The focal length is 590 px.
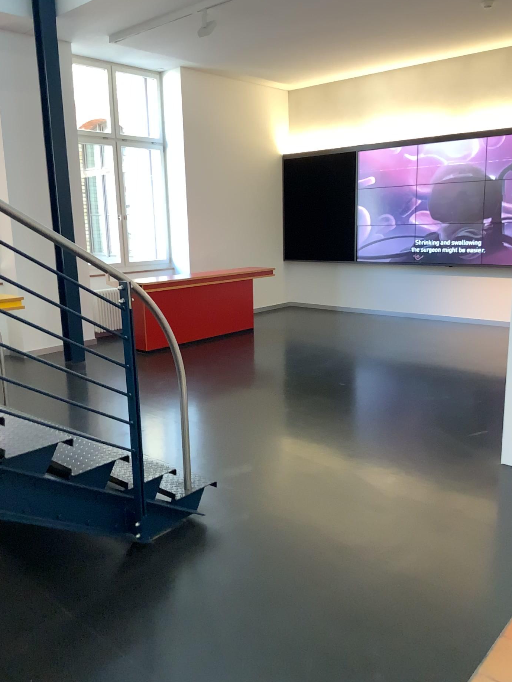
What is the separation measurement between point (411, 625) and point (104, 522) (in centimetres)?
141

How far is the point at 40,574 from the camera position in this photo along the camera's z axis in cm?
277

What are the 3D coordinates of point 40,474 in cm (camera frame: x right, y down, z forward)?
(-95, 59, 263)

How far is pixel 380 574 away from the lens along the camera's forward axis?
9.00 ft

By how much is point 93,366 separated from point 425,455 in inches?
96.5

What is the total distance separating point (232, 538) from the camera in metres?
3.07

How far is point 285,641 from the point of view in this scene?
2327mm

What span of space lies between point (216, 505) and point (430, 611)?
1.35 metres

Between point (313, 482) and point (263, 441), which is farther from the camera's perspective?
point (263, 441)

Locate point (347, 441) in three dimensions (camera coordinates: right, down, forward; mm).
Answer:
(659, 728, 4321)

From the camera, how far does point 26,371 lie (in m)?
2.37

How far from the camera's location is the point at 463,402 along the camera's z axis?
501cm

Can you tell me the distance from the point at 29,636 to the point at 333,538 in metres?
1.47

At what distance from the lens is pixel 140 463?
293 cm

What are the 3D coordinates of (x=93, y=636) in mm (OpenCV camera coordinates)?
(-645, 1173, 2372)

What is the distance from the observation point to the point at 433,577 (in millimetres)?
2716

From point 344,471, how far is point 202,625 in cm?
163

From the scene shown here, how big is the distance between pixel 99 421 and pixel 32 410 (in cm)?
32

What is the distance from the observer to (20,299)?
229cm
